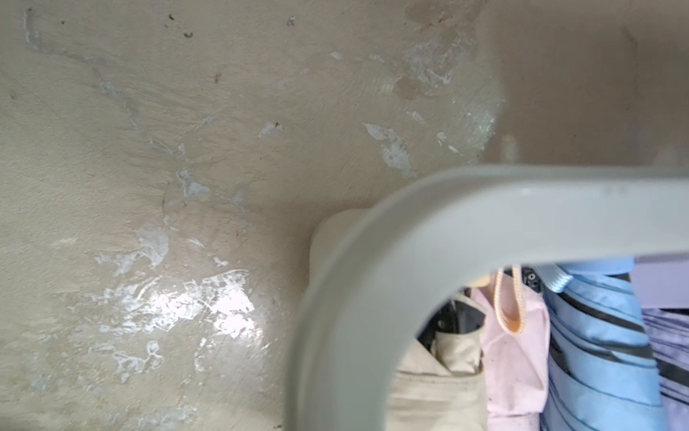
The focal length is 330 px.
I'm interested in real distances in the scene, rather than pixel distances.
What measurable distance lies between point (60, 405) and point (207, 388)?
7.3 centimetres

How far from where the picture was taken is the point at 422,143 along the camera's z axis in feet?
0.64

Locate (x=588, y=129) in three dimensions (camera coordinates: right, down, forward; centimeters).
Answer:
(16.1, -5.3, 22.3)

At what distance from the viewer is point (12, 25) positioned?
0.465ft

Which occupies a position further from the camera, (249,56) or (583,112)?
(583,112)

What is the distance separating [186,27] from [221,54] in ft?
0.06

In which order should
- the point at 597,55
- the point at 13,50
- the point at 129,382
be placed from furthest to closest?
1. the point at 597,55
2. the point at 129,382
3. the point at 13,50

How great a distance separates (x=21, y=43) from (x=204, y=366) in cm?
16.6

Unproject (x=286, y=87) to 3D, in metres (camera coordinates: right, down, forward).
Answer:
(-0.030, -0.062, 0.173)

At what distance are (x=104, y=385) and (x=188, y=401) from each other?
1.71 inches

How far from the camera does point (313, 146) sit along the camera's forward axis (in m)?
0.18

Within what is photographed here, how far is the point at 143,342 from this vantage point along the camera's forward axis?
16.9cm

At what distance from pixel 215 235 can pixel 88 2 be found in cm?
11.2

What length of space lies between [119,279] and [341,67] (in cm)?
15.5

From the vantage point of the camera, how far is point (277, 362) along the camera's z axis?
7.44 inches

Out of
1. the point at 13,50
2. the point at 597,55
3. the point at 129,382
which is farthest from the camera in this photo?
the point at 597,55

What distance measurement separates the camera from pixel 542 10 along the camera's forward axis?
0.20 metres

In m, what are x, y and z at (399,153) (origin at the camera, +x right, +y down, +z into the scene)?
(0.031, -0.033, 0.192)

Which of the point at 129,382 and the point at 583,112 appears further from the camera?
the point at 583,112

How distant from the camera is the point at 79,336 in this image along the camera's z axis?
0.16 metres

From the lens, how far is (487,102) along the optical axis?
0.20m

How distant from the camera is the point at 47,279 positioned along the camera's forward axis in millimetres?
155
